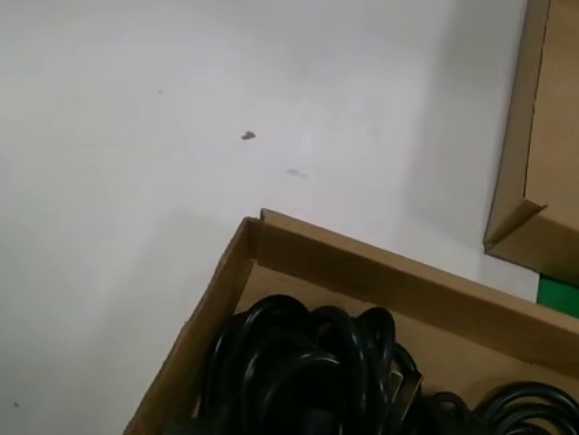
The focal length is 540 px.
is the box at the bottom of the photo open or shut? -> it's open
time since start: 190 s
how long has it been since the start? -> it's been 190 s since the start.
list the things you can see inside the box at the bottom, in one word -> cables
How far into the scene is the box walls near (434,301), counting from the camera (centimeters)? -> ~23.8 centimeters
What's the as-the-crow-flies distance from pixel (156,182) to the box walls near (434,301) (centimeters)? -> ~15.6 centimeters
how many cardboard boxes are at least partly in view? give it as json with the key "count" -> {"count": 2}
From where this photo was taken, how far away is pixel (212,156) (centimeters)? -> ~29.8 centimeters
